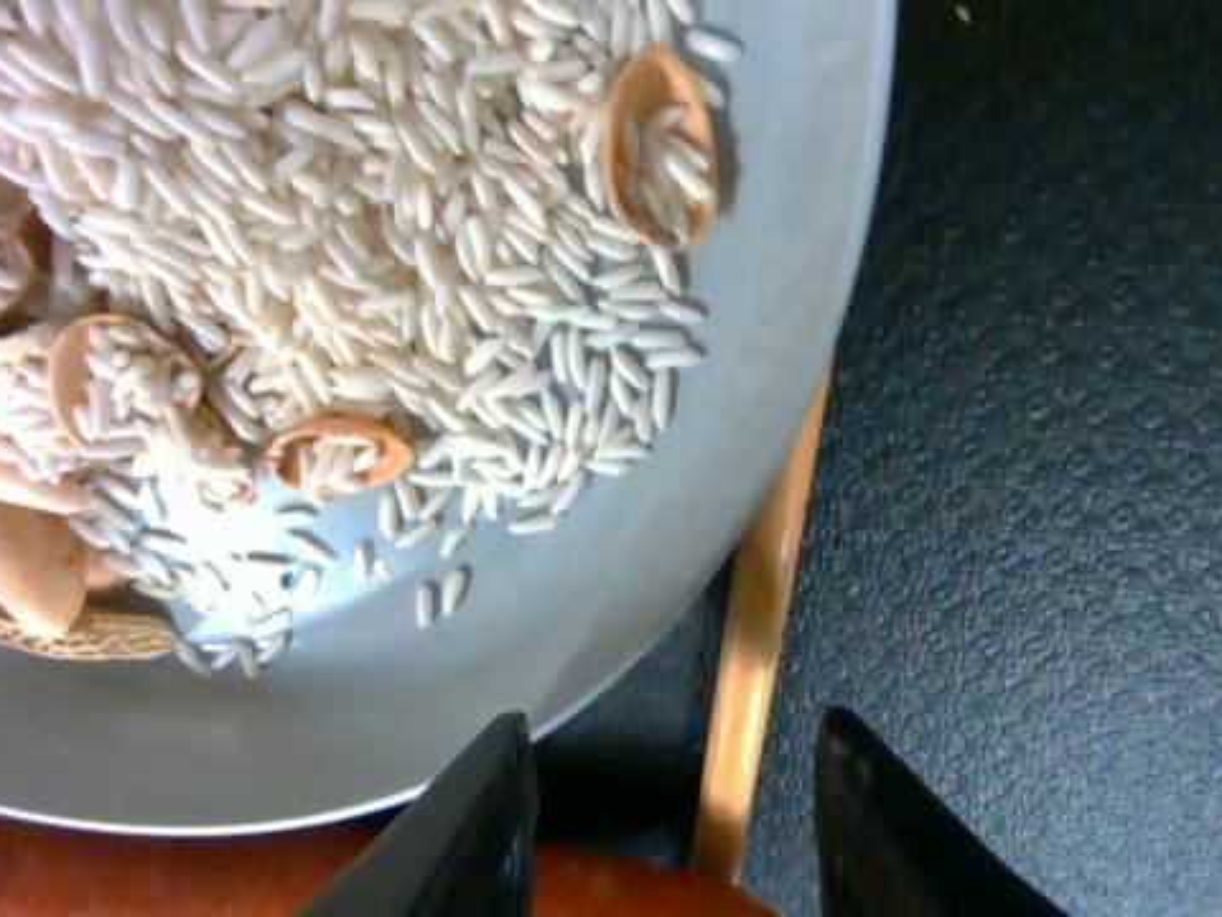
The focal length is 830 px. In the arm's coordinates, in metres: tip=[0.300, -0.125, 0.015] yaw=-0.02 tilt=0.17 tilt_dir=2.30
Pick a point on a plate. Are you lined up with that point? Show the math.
Plate: at (115, 747)
Where the gripper would land: (693, 652)
Offset right in the image ≈ -0.079 m
Offset up in the image ≈ -0.014 m
Image right, in the arm's axes = (cos(yaw), sin(yaw)) = (cos(-0.02), sin(-0.02)) = (1.000, -0.020)
Image up, in the arm's axes = (-sin(yaw), cos(yaw)) = (0.020, 1.000)
Move = offset right × image right + offset up × image up = -0.079 × (1.000, -0.020) + (-0.014) × (0.020, 1.000) = (-0.079, -0.012) m
Goal = tip + move = (0.300, -0.125) + (-0.079, -0.012) = (0.221, -0.137) m
Distance to move = √((-0.079)² + (-0.012)²) = 0.080 m
Lined up (within 0.02 m)? 0.080 ≥ 0.02, so no
